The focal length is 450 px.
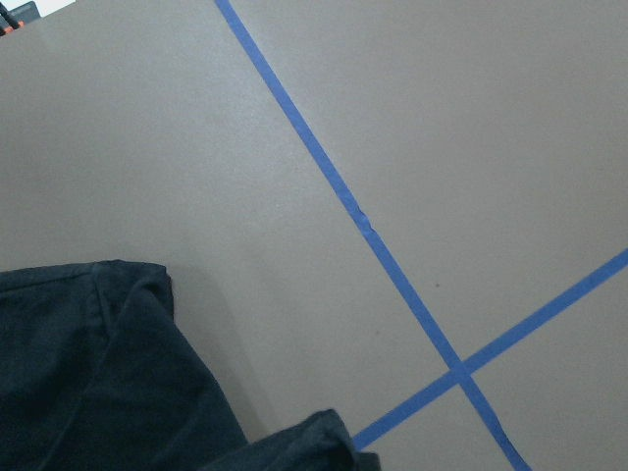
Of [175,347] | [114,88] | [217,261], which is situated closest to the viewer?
[175,347]

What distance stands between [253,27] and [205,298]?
221mm

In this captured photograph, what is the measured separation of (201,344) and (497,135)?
0.887 feet

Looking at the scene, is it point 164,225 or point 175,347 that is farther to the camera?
point 164,225

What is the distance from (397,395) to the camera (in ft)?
1.012

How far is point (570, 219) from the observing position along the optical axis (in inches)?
13.30

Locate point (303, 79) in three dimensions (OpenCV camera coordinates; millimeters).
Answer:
(-9, -122, 359)

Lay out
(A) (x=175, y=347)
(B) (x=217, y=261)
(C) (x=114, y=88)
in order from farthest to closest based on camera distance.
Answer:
(C) (x=114, y=88), (B) (x=217, y=261), (A) (x=175, y=347)

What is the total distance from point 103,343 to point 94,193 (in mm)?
111

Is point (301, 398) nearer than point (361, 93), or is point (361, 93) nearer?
point (301, 398)

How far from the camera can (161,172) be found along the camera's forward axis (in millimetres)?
341

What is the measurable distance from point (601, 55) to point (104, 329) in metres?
0.435

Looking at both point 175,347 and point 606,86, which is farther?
point 606,86

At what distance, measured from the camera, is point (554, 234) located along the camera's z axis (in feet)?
1.099

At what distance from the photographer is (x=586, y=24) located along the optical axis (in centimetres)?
37.5

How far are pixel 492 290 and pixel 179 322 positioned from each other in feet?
0.733

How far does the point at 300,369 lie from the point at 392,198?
14.0 centimetres

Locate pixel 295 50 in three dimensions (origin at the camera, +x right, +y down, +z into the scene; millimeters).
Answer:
(-16, -148, 365)

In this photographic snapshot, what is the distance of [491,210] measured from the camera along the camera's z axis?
1.109 feet

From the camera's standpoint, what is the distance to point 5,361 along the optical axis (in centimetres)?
30.4

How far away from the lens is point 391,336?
317 millimetres

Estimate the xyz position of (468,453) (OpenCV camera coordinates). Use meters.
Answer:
(0.102, 0.146, 0.301)

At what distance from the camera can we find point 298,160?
0.345 meters
